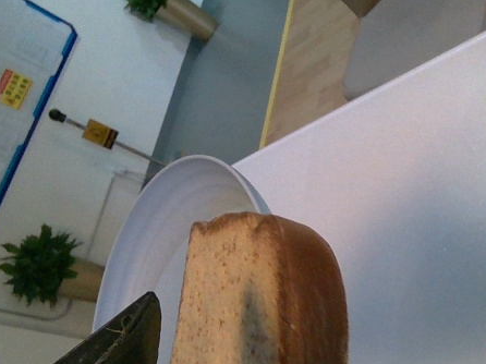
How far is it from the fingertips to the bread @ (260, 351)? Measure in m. about 0.035 meters
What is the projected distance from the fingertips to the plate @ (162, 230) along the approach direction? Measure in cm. about 17.0 centimeters
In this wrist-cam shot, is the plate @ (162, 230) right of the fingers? nope
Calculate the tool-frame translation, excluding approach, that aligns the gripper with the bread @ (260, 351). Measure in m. 0.020 meters to the left / 0.026 meters down
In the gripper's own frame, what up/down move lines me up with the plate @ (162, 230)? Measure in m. 0.086 meters down
